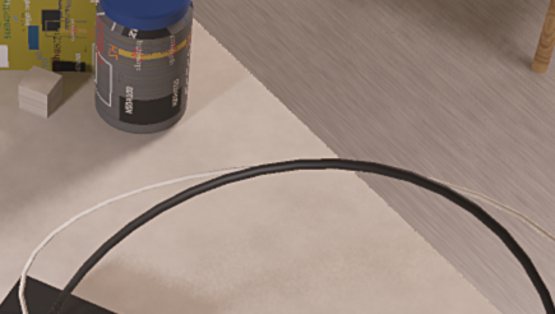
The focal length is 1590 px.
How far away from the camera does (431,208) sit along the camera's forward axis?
257.3 cm

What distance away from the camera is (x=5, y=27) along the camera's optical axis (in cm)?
133.3

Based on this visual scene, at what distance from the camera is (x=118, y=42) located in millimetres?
1254

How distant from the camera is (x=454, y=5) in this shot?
9.613ft

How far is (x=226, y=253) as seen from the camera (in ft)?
4.095

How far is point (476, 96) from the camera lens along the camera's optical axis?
2.766 metres

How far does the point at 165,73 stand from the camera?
1279 mm

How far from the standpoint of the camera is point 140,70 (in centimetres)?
127.0

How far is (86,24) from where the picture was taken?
1.336 m

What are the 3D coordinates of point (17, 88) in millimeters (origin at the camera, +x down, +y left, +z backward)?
(-59, 223, -1355)
